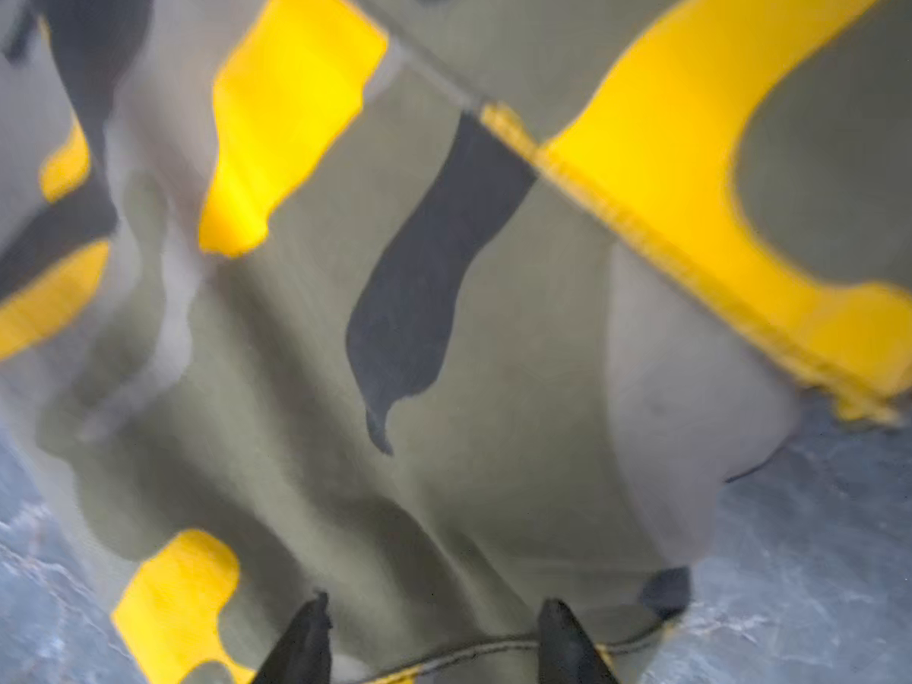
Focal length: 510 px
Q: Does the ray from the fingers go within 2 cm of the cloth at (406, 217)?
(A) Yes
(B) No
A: B
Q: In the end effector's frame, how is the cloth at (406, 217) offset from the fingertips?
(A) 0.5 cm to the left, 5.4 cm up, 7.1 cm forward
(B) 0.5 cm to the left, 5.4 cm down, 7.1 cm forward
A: A
